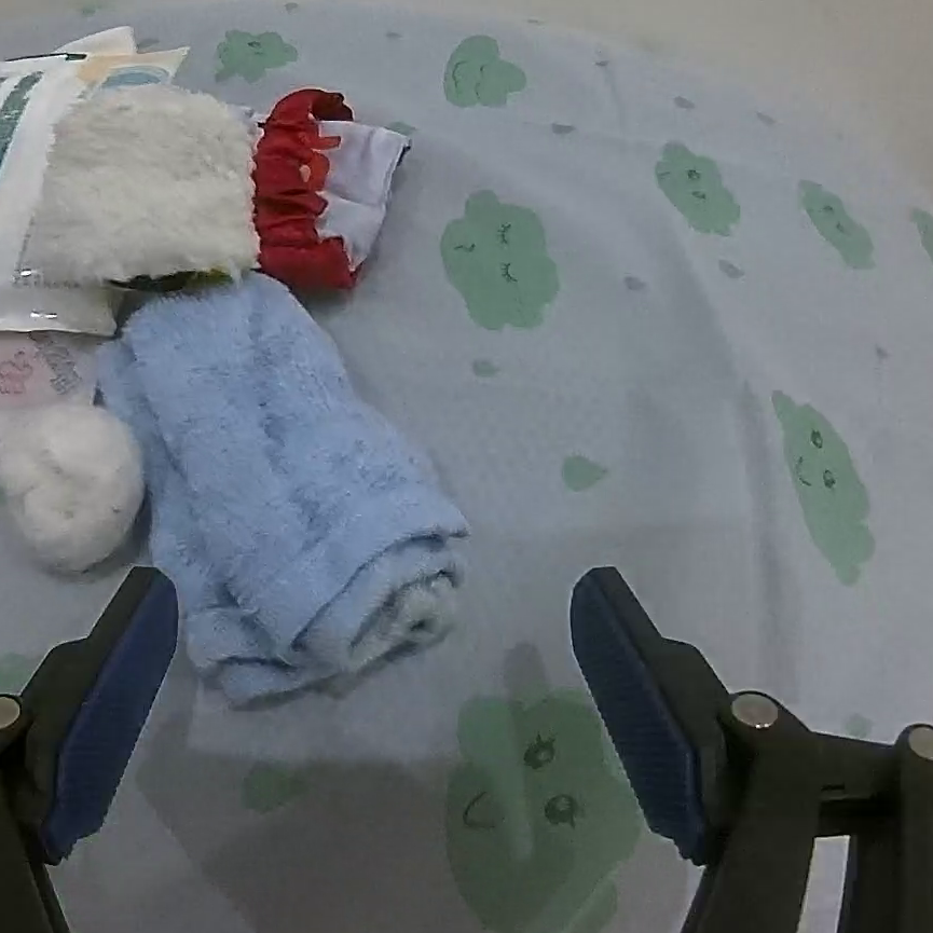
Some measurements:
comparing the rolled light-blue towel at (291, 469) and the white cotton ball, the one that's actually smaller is the white cotton ball.
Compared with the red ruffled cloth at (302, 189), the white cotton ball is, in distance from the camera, closer.
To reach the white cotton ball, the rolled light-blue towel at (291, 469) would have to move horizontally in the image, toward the left.
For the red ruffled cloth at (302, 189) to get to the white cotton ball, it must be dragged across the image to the left.
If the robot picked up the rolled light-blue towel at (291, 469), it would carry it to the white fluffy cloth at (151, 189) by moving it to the left in the frame.
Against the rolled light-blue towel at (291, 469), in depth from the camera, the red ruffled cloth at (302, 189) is farther.
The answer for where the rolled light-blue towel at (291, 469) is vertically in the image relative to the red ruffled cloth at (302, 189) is down.
